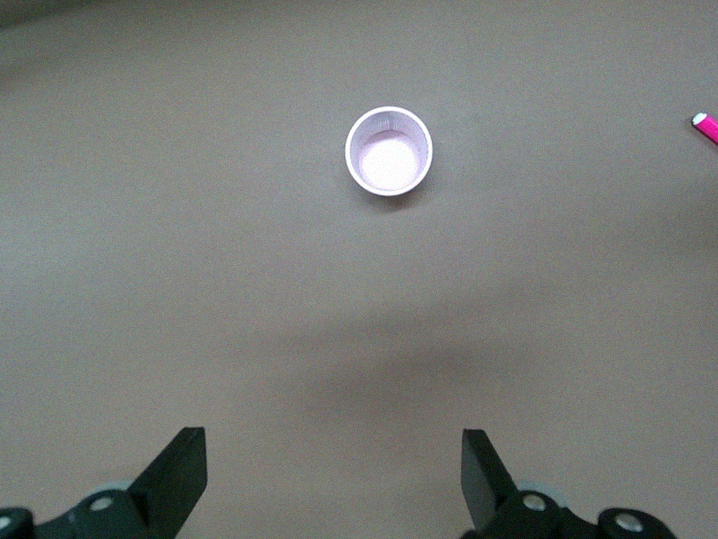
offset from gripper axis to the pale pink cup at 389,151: 43 millimetres right, then 180 millimetres up
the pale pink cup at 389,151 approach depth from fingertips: 387 millimetres
